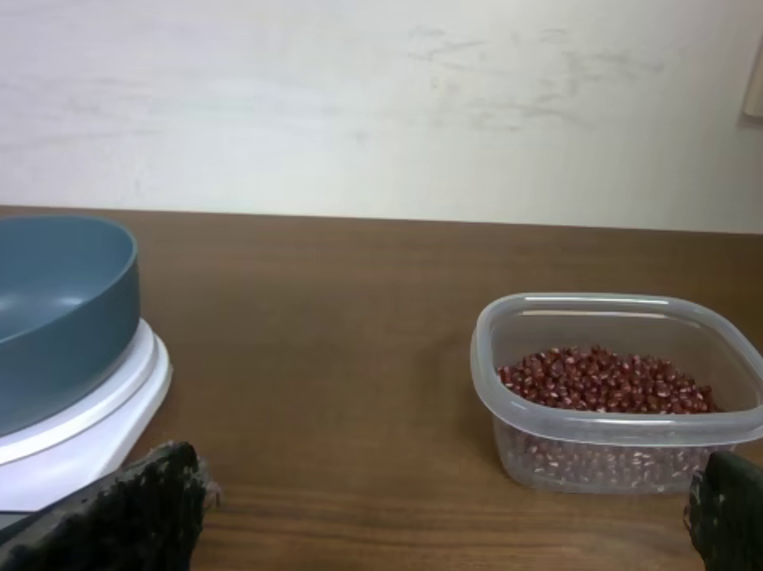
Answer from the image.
The scale at <23, 469> is positioned to the gripper's left.
The z-distance from the camera to the scale at <23, 469> is 0.26 meters.
